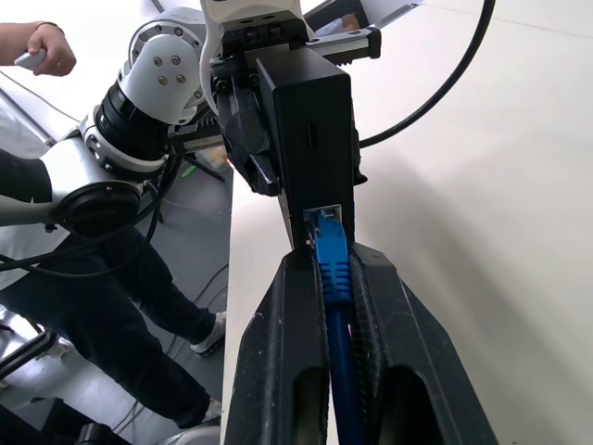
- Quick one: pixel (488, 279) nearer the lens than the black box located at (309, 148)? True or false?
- False
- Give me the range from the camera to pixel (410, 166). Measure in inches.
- It's roughly 12.5 inches from the lens.
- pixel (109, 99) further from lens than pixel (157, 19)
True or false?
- True
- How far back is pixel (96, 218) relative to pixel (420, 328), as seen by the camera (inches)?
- by 8.2 inches
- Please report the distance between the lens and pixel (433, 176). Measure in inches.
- 11.7 inches.
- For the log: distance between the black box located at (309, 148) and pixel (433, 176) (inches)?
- Roughly 9.1 inches.
